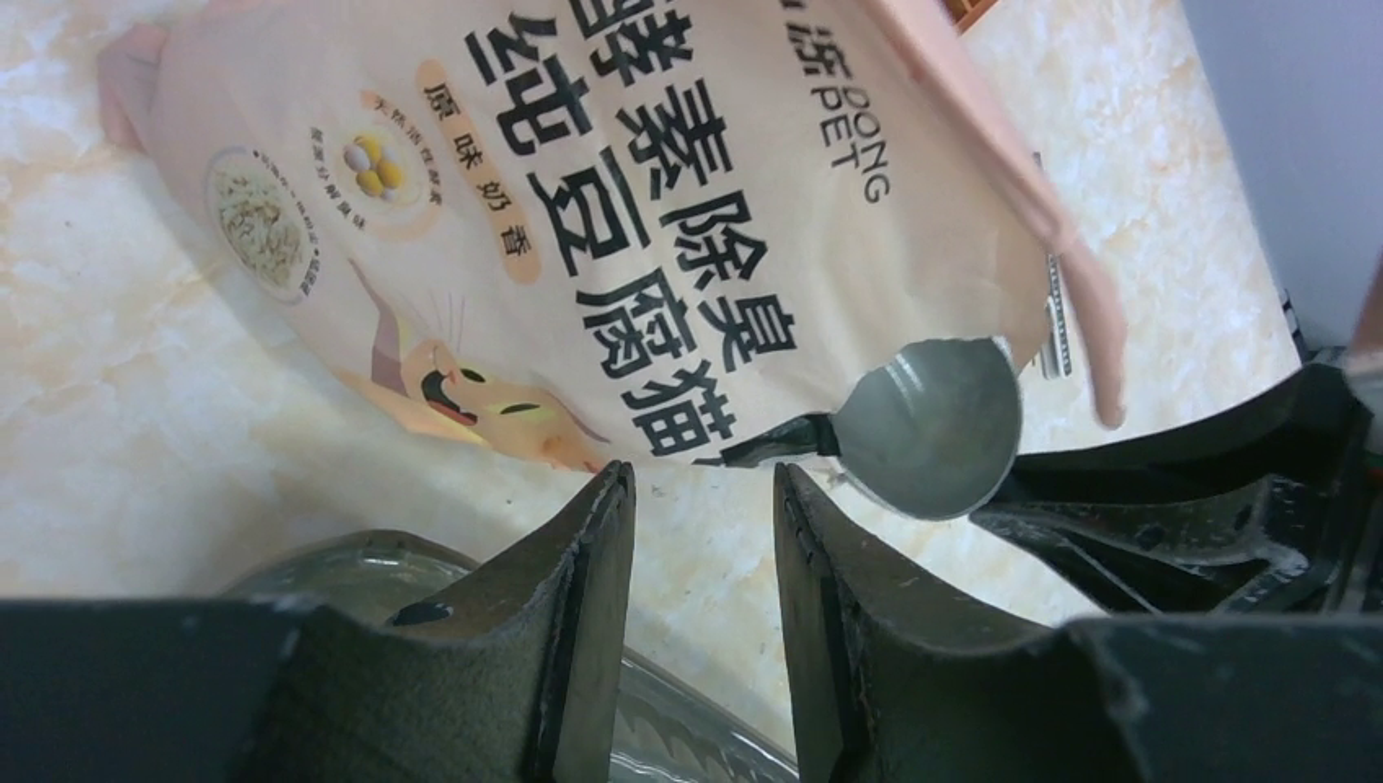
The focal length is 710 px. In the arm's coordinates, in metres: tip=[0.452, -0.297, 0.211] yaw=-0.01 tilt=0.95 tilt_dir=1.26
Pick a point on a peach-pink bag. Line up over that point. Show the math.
Peach-pink bag: pixel (605, 214)
Going straight down, the gripper lands at: (545, 439)
Error right in the picture ≈ -0.016 m, after correcting for the viewing angle (in raw pixels, the point is right of the landing spot)
Error up in the picture ≈ 0.061 m
Picture right, in the arm's axes = (cos(yaw), sin(yaw)) = (cos(-0.01), sin(-0.01)) = (1.000, -0.010)
Picture up, in the arm's axes = (-sin(yaw), cos(yaw)) = (0.010, 1.000)
Move = error right · picture right + error up · picture up = -0.016 · (1.000, -0.010) + 0.061 · (0.010, 1.000) = (-0.015, 0.061) m
Target = tip + move = (0.452, -0.297) + (-0.015, 0.061) = (0.437, -0.236) m
Distance to move = √((-0.015)² + 0.061²) = 0.063 m
Lined up already (within 0.02 m)? 0.063 ≥ 0.02, so no
